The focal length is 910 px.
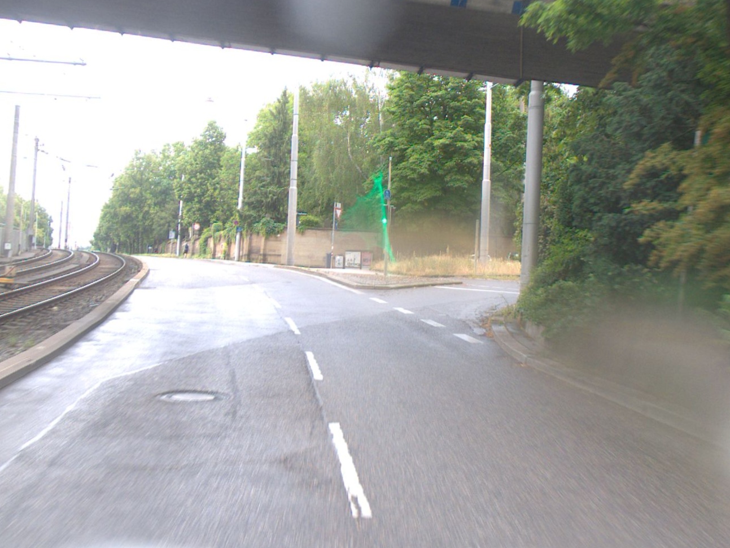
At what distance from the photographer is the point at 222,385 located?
10406mm

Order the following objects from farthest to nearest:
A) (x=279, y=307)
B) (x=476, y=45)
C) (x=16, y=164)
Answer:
(x=16, y=164)
(x=279, y=307)
(x=476, y=45)

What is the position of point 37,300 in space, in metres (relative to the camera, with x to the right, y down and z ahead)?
(-8.41, 0.66, 23.31)

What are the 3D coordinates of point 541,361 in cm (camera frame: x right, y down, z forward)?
(253, 120, 1315)

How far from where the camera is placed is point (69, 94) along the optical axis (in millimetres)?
23589

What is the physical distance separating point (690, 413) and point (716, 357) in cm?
79

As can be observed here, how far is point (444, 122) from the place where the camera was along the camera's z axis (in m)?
60.4

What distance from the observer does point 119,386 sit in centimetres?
1048

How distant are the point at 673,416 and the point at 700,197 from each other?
84.6 inches

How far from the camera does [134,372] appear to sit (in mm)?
11434

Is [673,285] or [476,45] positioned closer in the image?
[673,285]

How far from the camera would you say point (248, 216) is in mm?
70207

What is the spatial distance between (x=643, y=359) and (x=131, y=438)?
627 cm

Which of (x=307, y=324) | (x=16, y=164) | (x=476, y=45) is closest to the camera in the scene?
(x=476, y=45)

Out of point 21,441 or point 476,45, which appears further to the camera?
point 476,45

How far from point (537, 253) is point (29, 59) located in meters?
13.9

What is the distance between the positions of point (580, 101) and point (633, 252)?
10.5m

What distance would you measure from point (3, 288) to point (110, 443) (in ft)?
65.3

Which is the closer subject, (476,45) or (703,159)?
(703,159)

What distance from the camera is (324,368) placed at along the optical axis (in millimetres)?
12555

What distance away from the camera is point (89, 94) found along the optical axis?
2358 cm

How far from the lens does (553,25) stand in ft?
34.8

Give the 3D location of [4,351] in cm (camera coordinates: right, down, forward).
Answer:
(-502, 102, 1262)
